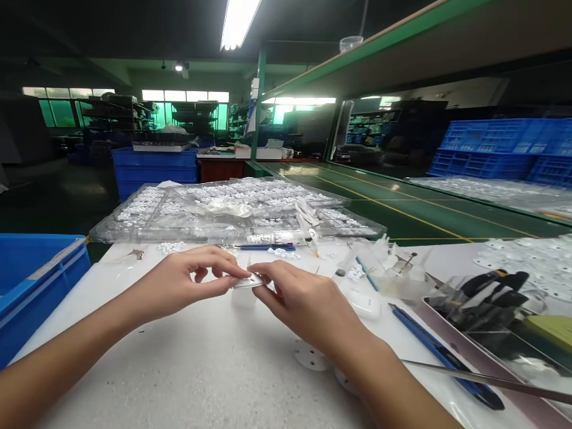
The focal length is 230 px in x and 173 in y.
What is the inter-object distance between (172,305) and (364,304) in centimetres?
27.4

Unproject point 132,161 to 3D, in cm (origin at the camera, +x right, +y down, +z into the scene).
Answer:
(-119.0, -55.6, 156.0)

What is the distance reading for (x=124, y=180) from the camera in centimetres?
166.8

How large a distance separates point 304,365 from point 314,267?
208 millimetres

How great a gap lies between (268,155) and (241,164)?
0.919ft

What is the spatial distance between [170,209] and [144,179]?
1437 mm

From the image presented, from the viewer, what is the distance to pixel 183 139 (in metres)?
1.576

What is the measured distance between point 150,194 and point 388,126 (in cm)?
752.8

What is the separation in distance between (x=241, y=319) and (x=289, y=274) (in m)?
0.142

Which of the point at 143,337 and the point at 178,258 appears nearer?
the point at 178,258

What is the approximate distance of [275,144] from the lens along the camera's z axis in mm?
2058

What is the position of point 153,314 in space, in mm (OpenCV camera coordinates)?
(-115, 117, 189)

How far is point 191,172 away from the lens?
1.842 metres

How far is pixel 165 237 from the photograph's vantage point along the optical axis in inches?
19.52

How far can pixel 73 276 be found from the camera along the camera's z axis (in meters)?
0.335

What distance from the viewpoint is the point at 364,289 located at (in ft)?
1.453

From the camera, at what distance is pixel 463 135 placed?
5.823ft

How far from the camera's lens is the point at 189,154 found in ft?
5.601

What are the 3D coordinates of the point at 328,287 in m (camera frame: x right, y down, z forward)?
(0.035, 0.090, 0.251)
